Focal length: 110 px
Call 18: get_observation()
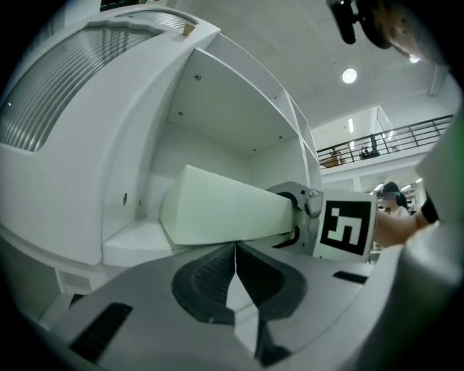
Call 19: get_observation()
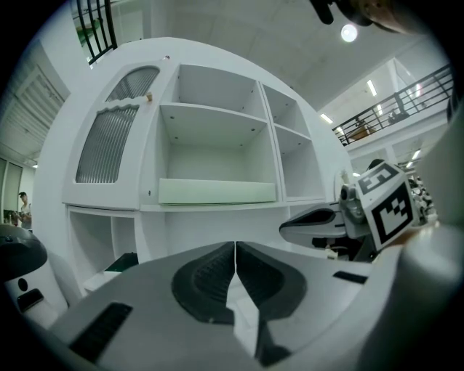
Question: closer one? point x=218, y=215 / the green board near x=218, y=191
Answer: the green board near x=218, y=191

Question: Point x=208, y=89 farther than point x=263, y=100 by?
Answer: 7.5 cm

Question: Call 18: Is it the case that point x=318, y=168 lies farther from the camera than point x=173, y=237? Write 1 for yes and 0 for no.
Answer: 1

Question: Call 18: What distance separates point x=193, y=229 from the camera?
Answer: 8.8 cm

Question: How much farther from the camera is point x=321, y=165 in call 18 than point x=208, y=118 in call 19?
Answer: 328.7 cm

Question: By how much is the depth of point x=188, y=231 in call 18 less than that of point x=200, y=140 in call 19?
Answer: 40.6 cm

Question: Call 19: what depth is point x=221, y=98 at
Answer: 55.7 cm

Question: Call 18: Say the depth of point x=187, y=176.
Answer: 9.0 cm

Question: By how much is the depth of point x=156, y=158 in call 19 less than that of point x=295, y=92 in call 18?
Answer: 204.2 cm

